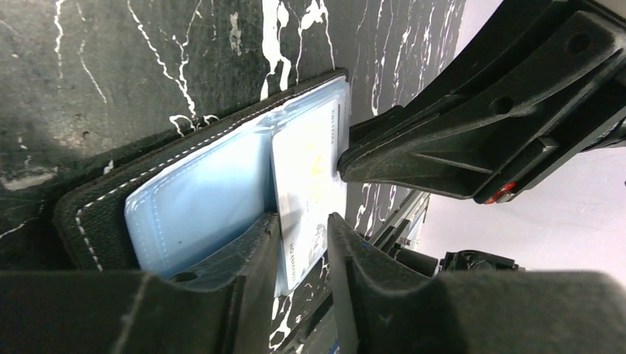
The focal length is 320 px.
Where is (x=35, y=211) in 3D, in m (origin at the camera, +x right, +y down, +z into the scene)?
(-0.060, 0.007, 0.069)

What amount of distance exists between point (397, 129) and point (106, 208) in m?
0.134

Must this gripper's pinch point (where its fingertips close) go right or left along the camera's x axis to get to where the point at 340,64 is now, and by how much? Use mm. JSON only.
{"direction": "right", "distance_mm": 21}

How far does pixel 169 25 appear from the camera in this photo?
3.39 inches

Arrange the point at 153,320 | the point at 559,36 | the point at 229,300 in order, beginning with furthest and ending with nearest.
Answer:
the point at 559,36
the point at 229,300
the point at 153,320

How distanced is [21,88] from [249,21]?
7.2 centimetres

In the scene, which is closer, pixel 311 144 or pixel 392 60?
pixel 311 144

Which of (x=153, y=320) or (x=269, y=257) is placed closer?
(x=153, y=320)

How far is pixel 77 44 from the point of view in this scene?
0.069m

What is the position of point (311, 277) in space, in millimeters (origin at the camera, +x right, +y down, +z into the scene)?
(3, 67, 220)

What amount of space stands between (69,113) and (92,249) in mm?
31

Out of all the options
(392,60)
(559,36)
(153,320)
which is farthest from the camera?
(392,60)

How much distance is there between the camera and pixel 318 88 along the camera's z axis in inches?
5.91

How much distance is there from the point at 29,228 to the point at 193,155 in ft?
0.134

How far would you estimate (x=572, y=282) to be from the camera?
0.108ft

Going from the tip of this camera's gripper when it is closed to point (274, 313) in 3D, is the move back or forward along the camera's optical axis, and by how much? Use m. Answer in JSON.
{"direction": "forward", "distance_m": 0.034}

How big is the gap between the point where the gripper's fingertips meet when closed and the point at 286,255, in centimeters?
2.0

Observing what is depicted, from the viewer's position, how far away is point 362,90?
0.723 ft

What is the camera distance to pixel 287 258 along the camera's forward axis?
0.504ft

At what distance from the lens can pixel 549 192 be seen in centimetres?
56.2

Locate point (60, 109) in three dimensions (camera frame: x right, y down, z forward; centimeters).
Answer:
(-5.4, -1.5, 6.9)

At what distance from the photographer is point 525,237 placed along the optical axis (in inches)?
23.68

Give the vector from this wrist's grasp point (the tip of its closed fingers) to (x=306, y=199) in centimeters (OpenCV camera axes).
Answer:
(0.2, -0.8, 0.5)

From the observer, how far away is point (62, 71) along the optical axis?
6.7 cm

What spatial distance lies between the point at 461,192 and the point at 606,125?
0.223 ft

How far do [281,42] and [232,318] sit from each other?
10.9cm

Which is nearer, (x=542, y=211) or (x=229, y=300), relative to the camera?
(x=229, y=300)
